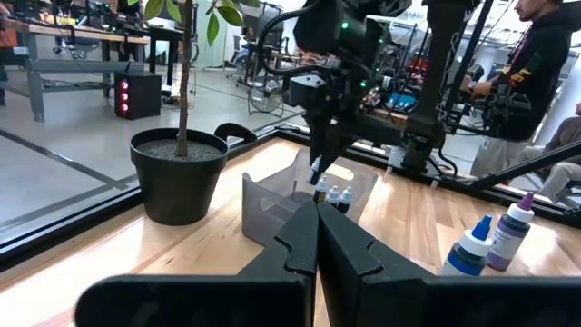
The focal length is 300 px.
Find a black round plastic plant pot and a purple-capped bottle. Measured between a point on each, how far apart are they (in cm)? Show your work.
Black round plastic plant pot: pixel (176, 182), depth ≈ 34.2 cm
Purple-capped bottle: pixel (513, 226), depth ≈ 40.6 cm
Offset in the image plane ≈ 44.8 cm
Depth offset = 40.6 - 34.2 = 6.4 cm
Straight-line distance = sqrt(offset in the image plane^2 + depth offset^2) = sqrt(44.8^2 + 6.4^2) = 45.3 cm
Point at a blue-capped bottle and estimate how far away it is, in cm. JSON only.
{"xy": [465, 263], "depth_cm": 30.6}
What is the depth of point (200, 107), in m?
3.421
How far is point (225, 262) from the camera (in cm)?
33.8
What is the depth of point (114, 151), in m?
2.312
